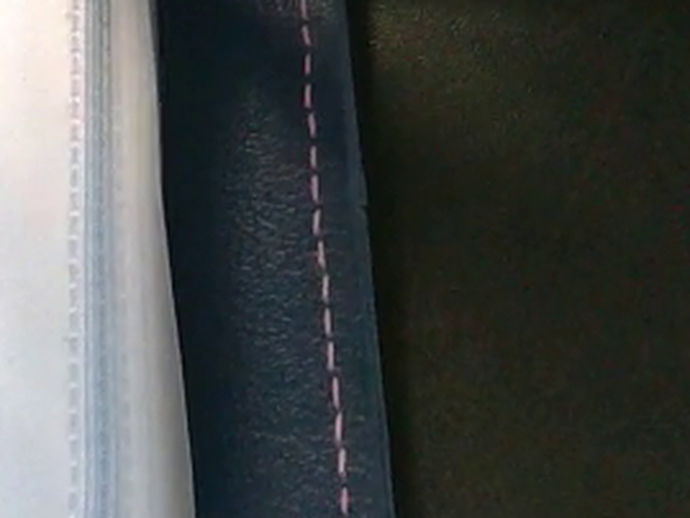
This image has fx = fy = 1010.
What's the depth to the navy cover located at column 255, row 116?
roughly 9.6 centimeters

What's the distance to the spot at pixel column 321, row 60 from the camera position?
roughly 9.5 centimeters

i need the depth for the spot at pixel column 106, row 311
roughly 9.0 centimeters

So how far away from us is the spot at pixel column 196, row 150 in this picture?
roughly 9.8 centimeters

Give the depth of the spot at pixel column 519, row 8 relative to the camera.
roughly 9.2 centimeters

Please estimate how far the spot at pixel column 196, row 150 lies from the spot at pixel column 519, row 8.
roughly 3.4 centimeters

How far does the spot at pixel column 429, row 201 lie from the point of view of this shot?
roughly 9.3 centimeters

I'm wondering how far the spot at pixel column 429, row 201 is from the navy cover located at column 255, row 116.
roughly 1.9 centimeters

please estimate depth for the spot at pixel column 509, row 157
roughly 9.1 centimeters

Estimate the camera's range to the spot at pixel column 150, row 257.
roughly 9.1 centimeters

